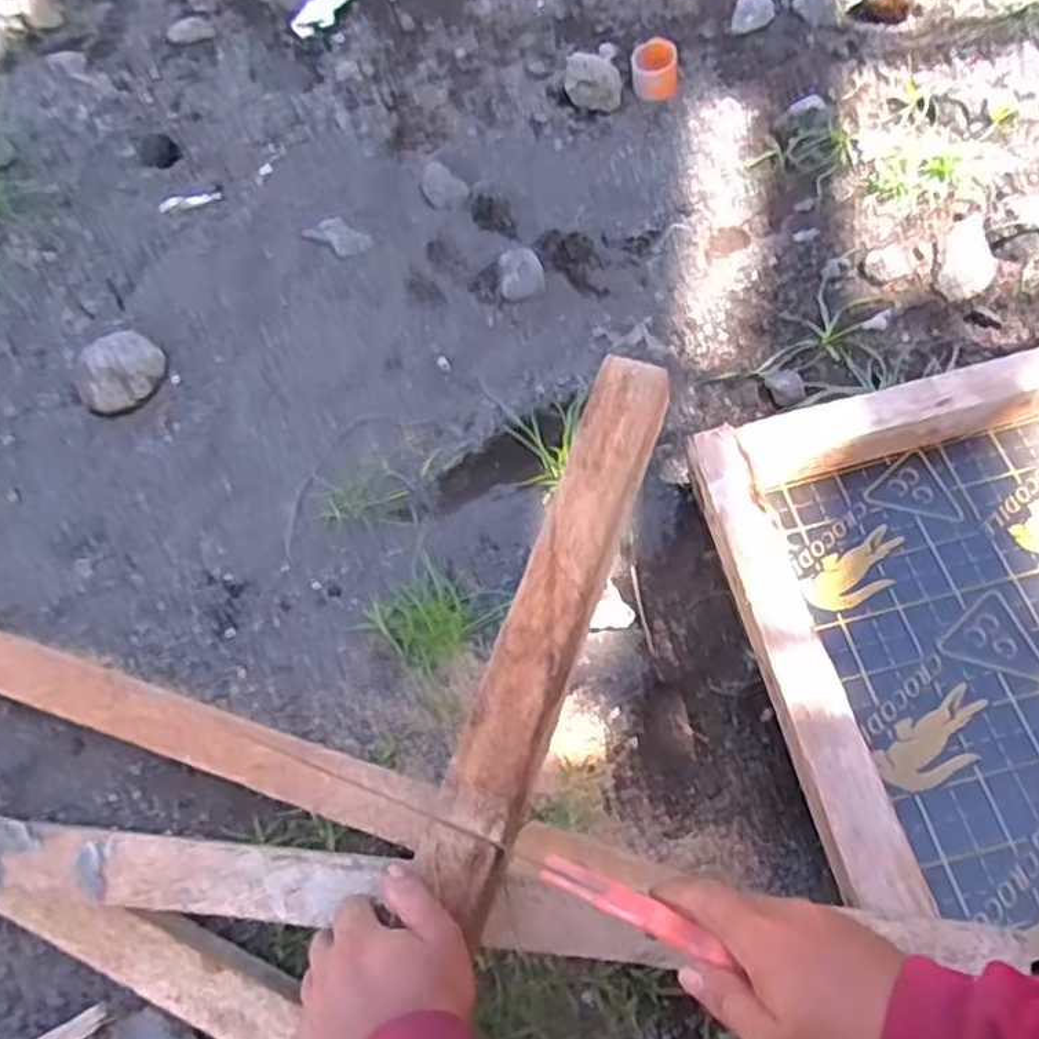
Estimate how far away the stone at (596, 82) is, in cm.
119.6
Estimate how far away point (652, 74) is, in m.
1.171
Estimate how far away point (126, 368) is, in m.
0.919
